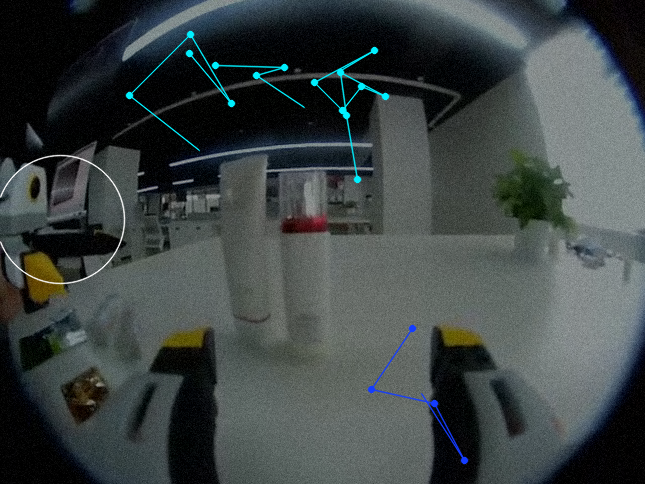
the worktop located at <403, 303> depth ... 0.287 meters
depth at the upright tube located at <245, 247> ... 0.174 meters
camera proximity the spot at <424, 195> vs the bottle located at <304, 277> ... the bottle located at <304, 277>
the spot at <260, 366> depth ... 0.161 meters
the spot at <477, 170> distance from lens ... 2.137 meters
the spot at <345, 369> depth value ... 0.160 meters
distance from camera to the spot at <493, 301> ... 0.245 meters
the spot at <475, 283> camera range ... 0.330 meters
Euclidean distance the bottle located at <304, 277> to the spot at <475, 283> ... 0.361 meters
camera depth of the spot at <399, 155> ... 2.502 meters
